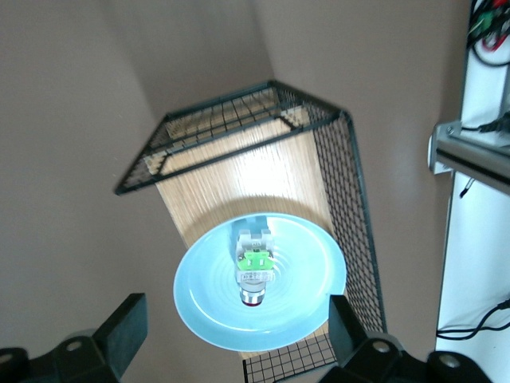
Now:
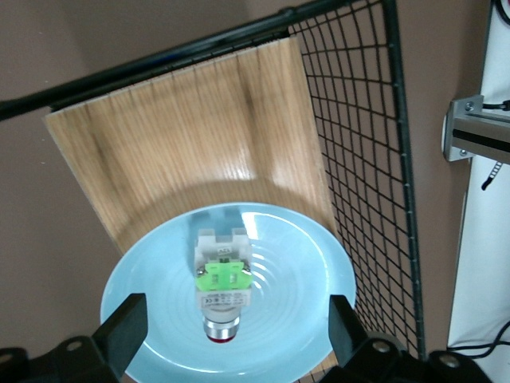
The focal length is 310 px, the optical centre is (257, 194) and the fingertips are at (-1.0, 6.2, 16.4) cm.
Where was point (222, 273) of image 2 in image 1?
[255, 259]
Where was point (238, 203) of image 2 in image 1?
[265, 213]
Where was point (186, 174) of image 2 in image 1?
[231, 192]
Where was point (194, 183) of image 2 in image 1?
[236, 199]
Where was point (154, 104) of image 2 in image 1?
[214, 151]
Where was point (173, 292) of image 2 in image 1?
[219, 271]
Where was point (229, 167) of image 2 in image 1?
[259, 188]
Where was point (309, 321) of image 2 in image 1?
[314, 295]
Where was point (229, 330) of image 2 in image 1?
[257, 298]
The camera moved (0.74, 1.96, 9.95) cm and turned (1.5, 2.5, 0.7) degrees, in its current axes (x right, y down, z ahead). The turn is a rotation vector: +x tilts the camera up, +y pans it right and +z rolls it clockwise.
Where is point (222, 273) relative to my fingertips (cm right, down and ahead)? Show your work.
In image 1: (255, 259)
Lens distortion: small
Corrected for the turn = (255, 259) rotated by (-1.5, -2.5, -0.7) degrees = (242, 268)
Shift in x = 242 - 222 = 20 px
Pixels from centre = 242 - 257 = -15 px
Depth = (focal length * move right - pixels from centre * move ahead) / shift = (310 * 0.74 - (-15) * 9.95) / 20 = (229.4 - (-149.25)) / 20 = 378.65 / 20 = 18.9 cm
Right of the camera = (x - centre x) * depth / focal length = (222 - 257) * 18.9 / 310 = -2.1 cm
Down from the camera = (y - centre y) * depth / focal length = (273 - 194) * 18.9 / 310 = 4.8 cm
Offset = (right, down, depth) - fingertips = (-2.1, 4.8, 18.9) - (-1.0, 6.2, 16.4) = (-1.1, -1.4, 2.5) cm
Is that point where the fingertips would close? no
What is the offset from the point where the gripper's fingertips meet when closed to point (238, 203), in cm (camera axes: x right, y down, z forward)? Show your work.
In image 1: (265, 213)
Lens distortion: small
Corrected for the turn = (265, 213) rotated by (-1.5, -2.5, -0.7) degrees = (252, 221)
Shift in y = 221 - 203 = 18 px
Pixels from centre = 221 - 194 = 27 px
Depth = (focal length * move down - pixels from centre * move ahead) / shift = (310 * 1.96 - 27 * 9.95) / 18 = (607.6 - 268.65) / 18 = 338.95 / 18 = 18.8 cm
Right of the camera = (x - centre x) * depth / focal length = (238 - 257) * 18.8 / 310 = -1.2 cm
Down from the camera = (y - centre y) * depth / focal length = (203 - 194) * 18.8 / 310 = 0.5 cm
Offset = (right, down, depth) - fingertips = (-1.2, 0.5, 18.8) - (-1.0, 6.2, 16.4) = (-0.2, -5.7, 2.4) cm
Is that point where the fingertips would close? no
